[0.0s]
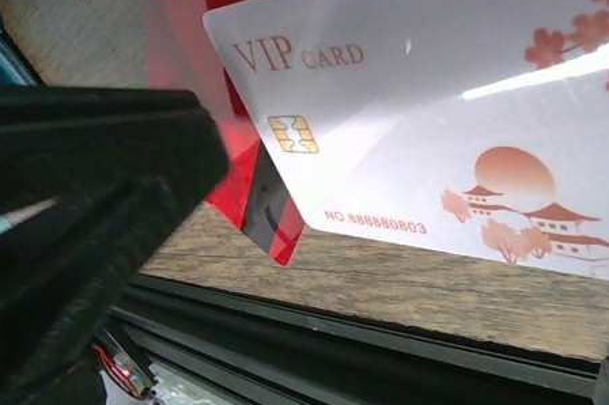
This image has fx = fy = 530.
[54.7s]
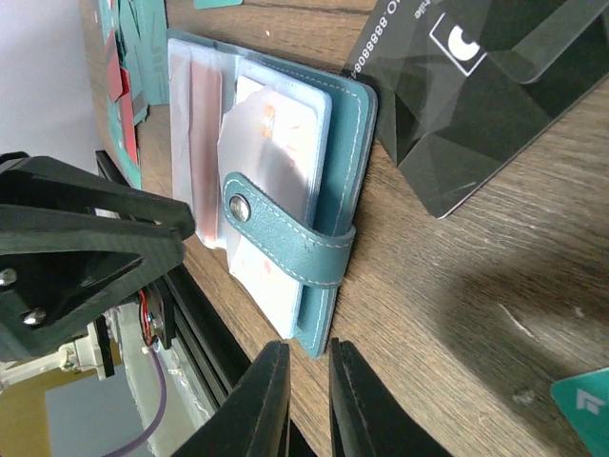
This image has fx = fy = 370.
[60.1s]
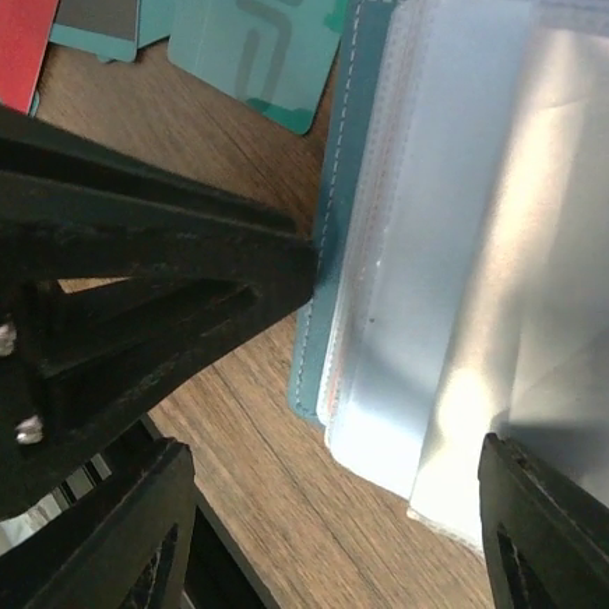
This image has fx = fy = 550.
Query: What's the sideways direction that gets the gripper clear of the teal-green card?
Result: right
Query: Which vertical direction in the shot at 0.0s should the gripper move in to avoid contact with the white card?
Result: down
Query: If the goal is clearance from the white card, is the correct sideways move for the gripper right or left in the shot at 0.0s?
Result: left
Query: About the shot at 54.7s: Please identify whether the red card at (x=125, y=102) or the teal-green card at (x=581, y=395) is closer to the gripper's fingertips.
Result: the teal-green card
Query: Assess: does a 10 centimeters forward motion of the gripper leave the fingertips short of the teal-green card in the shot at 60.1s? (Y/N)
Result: N
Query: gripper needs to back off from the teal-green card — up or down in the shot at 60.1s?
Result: down
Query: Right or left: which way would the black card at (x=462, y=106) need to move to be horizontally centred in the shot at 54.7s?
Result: left
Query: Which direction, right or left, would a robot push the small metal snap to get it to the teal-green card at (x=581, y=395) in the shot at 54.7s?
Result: right
